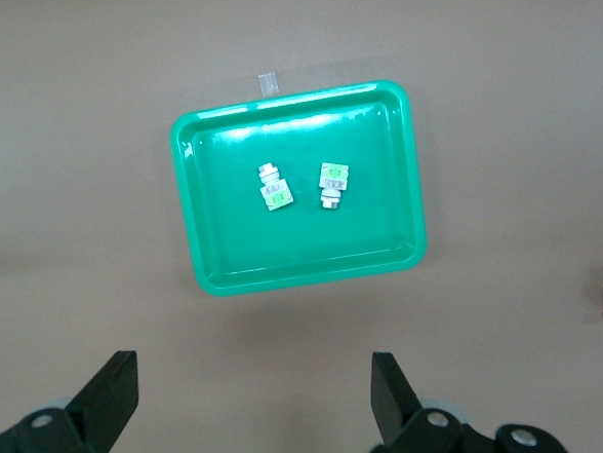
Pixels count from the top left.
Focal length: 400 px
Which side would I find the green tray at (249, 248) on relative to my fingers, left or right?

Left

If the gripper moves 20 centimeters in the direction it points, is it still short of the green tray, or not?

Yes

